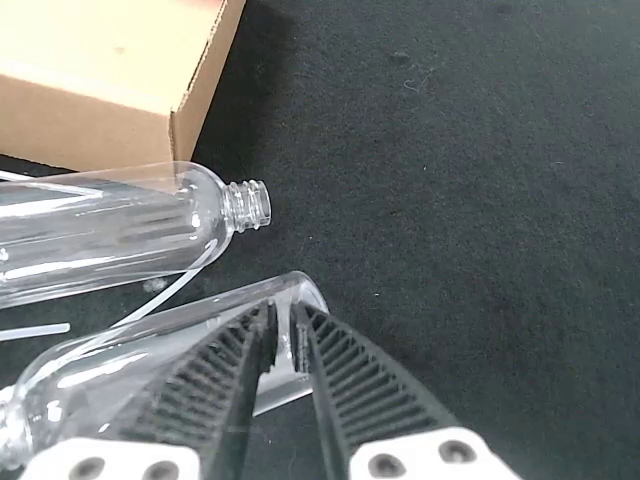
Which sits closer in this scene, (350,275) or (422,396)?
(422,396)

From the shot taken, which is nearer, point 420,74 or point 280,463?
point 280,463

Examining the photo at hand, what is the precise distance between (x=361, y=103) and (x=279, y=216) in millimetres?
79

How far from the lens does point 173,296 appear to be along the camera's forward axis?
0.176 metres

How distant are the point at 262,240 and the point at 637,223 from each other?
196mm

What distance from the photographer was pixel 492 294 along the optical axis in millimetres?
202

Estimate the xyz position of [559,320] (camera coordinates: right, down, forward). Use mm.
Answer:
(110, 39, 203)

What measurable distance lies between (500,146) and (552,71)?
2.94 inches

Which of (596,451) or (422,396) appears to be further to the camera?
(596,451)

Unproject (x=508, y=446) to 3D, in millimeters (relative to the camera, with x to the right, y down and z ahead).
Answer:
(76, 83, 177)

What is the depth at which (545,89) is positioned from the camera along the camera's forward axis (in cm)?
26.3

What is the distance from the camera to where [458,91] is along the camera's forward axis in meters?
0.248

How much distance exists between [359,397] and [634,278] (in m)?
0.194

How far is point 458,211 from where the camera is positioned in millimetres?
217

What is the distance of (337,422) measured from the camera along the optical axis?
88 millimetres

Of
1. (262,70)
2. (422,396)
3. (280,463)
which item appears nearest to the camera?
(422,396)

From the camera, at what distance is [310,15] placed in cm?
24.8

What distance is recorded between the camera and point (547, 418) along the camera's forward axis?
7.27 inches

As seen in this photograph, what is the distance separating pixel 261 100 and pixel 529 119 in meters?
0.147

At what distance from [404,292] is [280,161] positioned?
81 millimetres

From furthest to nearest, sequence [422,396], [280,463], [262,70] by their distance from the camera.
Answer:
1. [262,70]
2. [280,463]
3. [422,396]

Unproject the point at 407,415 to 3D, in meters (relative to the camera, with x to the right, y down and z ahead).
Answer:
(0.018, 0.035, 0.089)

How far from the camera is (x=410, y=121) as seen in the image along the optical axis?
233 millimetres
